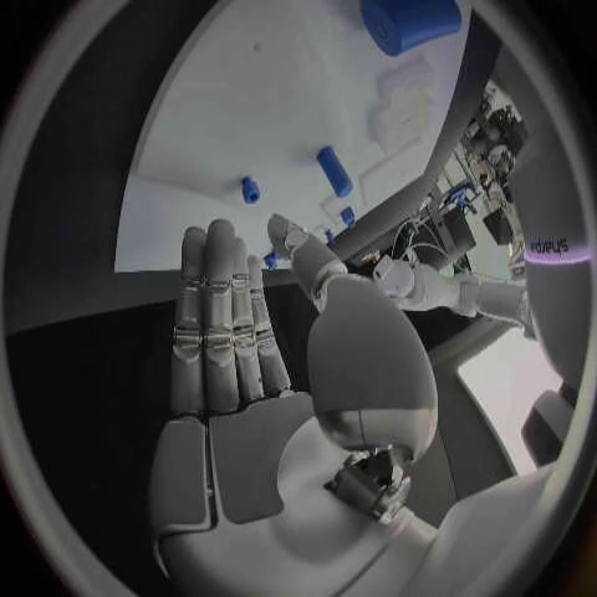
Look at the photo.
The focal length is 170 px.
Depth of the point at <407, 230> minus depth of the point at <158, 290>? (in cm)

97.5

How far is the point at <159, 184> from where the picture was taken? (in cm)

8.6

How much distance separates the camera from the point at <418, 253>? (in cm)

115.9

What distance separates the point at <412, 174> from the camera? (in cm)

26.4

Quick one: the point at <404, 178> nearer the lens than the point at <310, 202>? Reply YES or NO.

NO.

Measure the point at <404, 178> to the point at <159, 184>, straight line. (in cm)

38.6

